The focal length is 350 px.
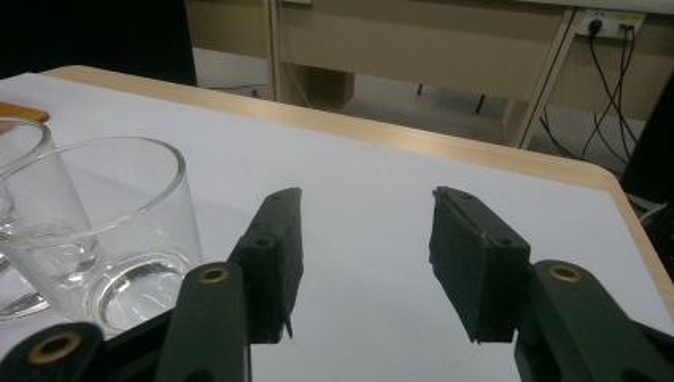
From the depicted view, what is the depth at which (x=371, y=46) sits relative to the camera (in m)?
1.505

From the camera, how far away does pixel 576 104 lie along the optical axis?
4.420 ft

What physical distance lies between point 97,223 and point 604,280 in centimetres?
30.1

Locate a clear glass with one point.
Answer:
[102,231]

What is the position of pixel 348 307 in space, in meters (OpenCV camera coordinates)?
(0.007, 0.065, 0.193)

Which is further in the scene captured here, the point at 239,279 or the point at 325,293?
the point at 325,293

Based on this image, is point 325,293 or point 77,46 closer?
point 325,293

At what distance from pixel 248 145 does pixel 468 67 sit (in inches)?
52.66

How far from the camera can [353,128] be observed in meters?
0.423

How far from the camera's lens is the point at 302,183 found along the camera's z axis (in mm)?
289

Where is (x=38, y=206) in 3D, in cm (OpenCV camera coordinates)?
(-13.7, 0.7, 15.7)

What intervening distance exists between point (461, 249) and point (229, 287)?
0.174 feet

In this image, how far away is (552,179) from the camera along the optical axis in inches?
13.70

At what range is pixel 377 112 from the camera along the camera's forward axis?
2.074 metres

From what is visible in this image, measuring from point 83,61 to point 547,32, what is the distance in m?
1.676

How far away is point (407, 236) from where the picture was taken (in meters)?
0.243

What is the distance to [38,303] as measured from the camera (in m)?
0.183

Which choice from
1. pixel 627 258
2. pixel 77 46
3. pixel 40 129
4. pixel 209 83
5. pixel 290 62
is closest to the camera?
pixel 40 129
